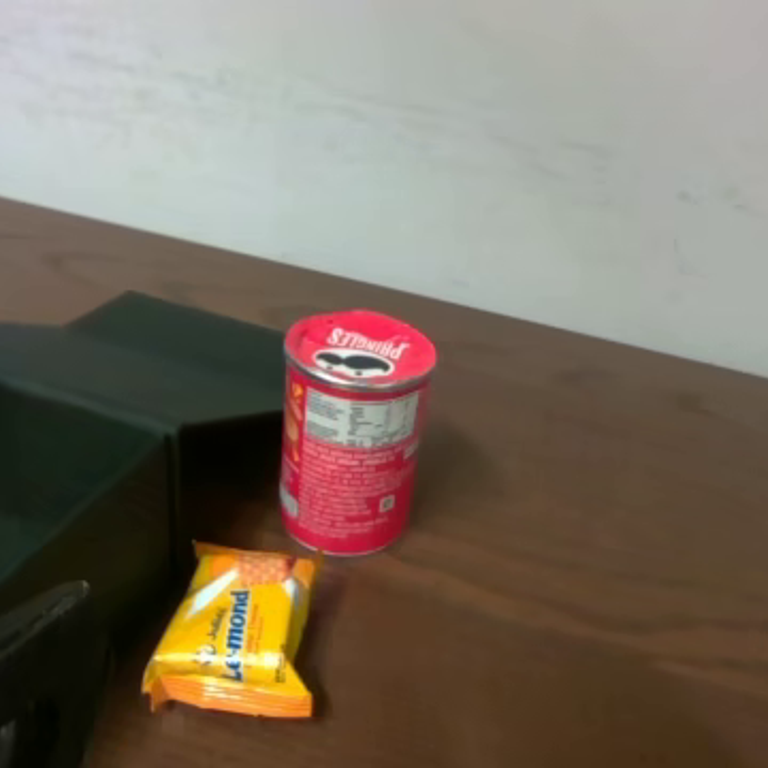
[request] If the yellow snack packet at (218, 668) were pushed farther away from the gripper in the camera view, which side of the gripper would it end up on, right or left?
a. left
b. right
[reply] a
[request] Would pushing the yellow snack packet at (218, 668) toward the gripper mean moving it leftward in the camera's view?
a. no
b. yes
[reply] a
